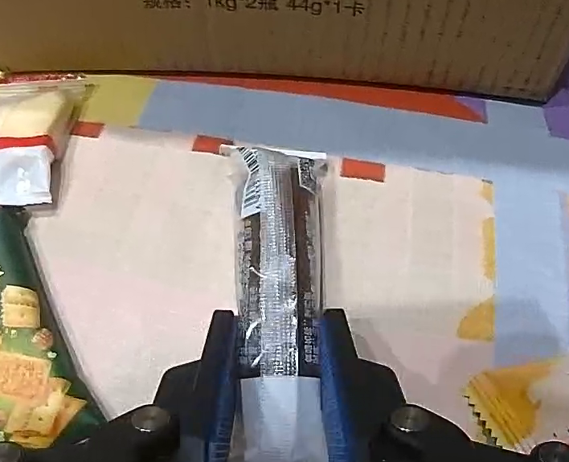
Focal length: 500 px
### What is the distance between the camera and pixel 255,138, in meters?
0.165 m

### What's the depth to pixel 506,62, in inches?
6.1 in

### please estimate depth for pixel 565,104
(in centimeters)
17.3 cm

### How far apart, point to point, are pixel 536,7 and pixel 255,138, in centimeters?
10.4 cm

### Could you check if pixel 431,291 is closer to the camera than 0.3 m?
yes

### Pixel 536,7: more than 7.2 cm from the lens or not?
yes

